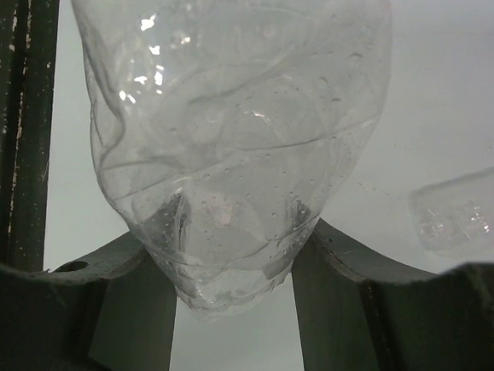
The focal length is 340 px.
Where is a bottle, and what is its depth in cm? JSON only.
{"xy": [239, 73], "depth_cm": 34.0}
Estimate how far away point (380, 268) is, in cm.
7.3
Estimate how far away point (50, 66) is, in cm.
29.8
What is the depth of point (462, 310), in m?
0.037
